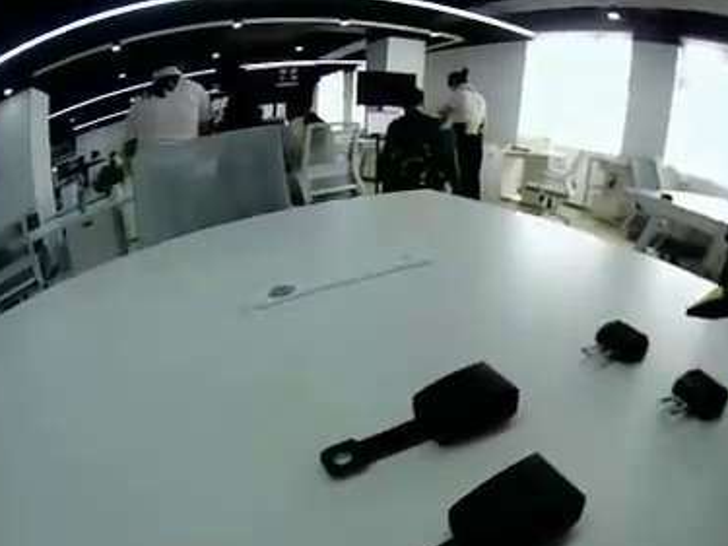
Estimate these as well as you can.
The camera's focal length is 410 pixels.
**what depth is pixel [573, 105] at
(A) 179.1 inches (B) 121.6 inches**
A

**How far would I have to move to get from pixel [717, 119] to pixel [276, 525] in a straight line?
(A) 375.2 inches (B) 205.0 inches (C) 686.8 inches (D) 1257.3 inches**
B

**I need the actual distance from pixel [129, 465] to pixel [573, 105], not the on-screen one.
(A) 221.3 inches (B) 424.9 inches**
A

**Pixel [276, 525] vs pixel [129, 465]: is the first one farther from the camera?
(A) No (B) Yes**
A

